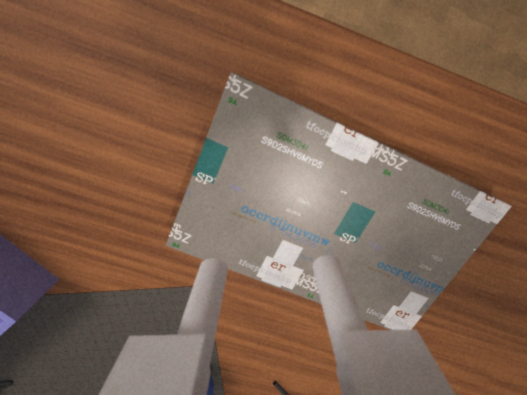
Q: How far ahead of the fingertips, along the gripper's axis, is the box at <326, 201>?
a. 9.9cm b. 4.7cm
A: a.
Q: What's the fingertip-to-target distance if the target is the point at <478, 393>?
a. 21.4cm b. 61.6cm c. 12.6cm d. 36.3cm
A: d.
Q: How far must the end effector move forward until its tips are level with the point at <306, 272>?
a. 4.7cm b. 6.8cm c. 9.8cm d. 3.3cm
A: c.
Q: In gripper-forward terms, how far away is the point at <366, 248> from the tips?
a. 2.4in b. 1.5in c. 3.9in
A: c.
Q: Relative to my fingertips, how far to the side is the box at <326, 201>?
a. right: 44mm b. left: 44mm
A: a.
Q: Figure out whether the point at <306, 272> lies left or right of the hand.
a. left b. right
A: b.
